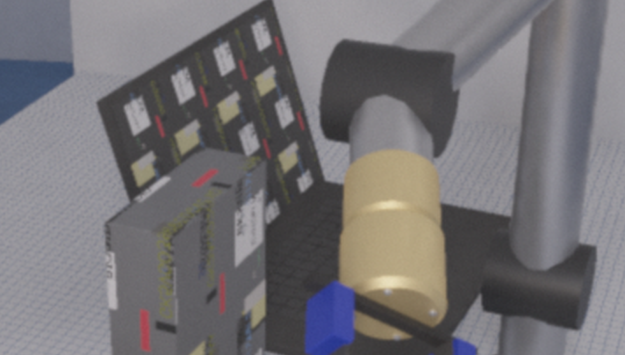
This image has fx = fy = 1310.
> Estimate how far from the lens the point at <487, 241> is. In metres, please. Roughly is fine.
1.4
> What depth would a depth sensor at the camera report for the point at <309, 78>, in metres? Roughly is fine.
1.8
> For this image, determine the depth of the point at <37, 116>. In metres, please. Roughly is fine.
1.7
> whats closer to the camera the point at <608, 213> or the point at <483, 48>
point at <483, 48>
> How far away does the point at <150, 102> sit from the point where this was shot, in metres? Roughly is fine.
1.2
